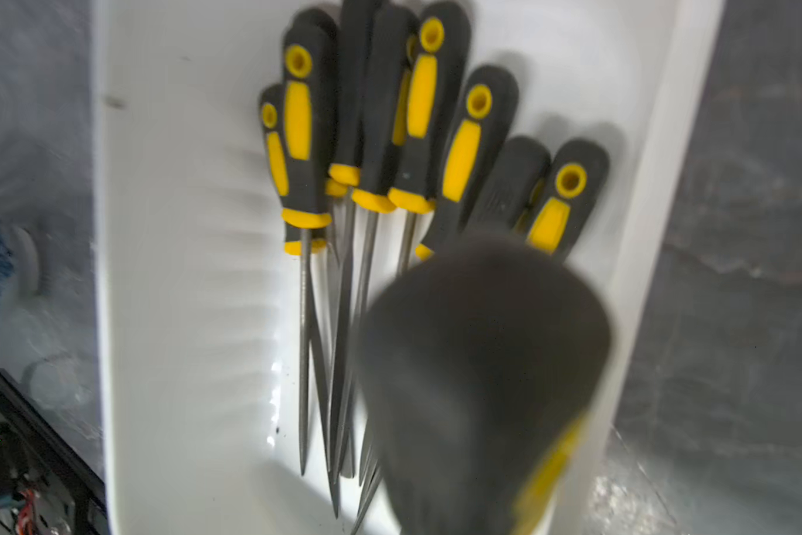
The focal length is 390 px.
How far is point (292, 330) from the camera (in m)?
0.18
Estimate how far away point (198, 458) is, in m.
0.17
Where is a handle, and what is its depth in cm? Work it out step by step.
Pixel: (489, 99)
Edge pixels: (443, 157), (487, 171)
Size in the image = sqrt((487 - 443)^2 + (171 - 157)^2) = 46 px
Actual size: about 1.4 cm
Depth = focal length * actual size / size in the image = 390 * 1.4 / 46 = 11.9 cm
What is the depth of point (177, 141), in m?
0.14
